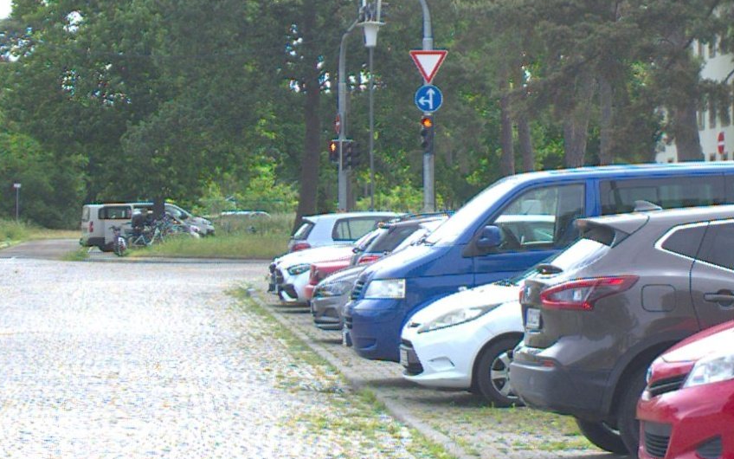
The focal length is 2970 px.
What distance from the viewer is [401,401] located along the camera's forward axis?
24759 millimetres

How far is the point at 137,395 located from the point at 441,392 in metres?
3.07

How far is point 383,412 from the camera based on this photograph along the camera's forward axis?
23.3 meters

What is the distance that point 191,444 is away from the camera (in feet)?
62.5

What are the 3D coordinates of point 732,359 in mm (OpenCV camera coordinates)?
(1875, 665, 15256)

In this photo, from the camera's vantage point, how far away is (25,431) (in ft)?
65.1

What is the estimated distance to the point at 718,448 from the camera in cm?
1512

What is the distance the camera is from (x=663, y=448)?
16.0 m

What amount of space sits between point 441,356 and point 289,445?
4961 mm

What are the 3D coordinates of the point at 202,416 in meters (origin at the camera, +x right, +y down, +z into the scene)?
(-1.25, 1.41, 22.36)

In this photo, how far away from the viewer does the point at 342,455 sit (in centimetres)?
1895

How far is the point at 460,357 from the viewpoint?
24.1 metres

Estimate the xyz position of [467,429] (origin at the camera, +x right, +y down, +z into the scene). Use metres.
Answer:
(0.73, 1.45, 21.58)

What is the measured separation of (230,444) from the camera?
1911 cm
